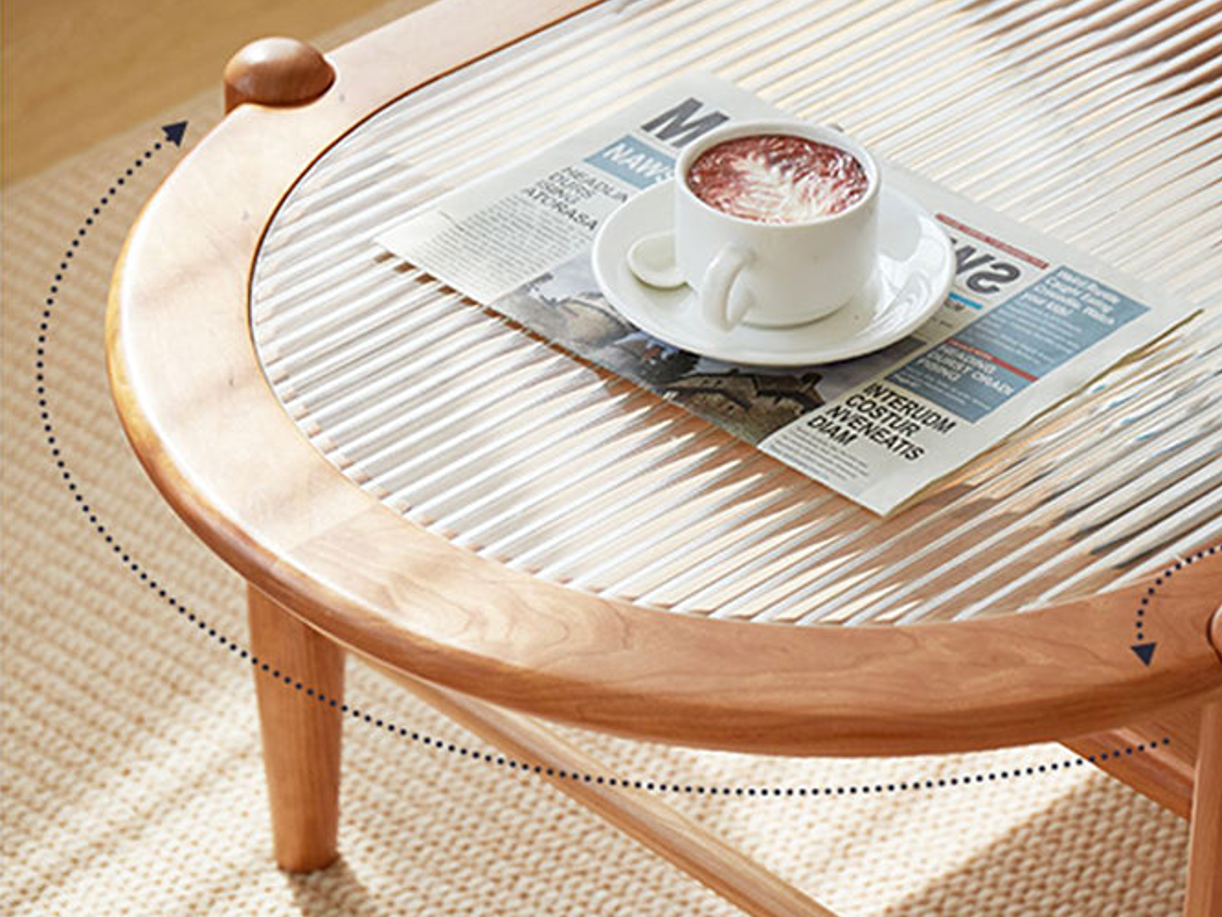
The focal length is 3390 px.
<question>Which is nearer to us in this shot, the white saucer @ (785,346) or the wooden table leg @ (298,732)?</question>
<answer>white saucer</answer>
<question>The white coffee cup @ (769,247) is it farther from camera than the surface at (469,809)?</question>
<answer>no</answer>
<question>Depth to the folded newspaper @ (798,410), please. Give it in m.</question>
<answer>1.42</answer>
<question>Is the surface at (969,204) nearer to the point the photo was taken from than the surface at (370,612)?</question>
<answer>no</answer>
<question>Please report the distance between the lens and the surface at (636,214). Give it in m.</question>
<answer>1.51</answer>
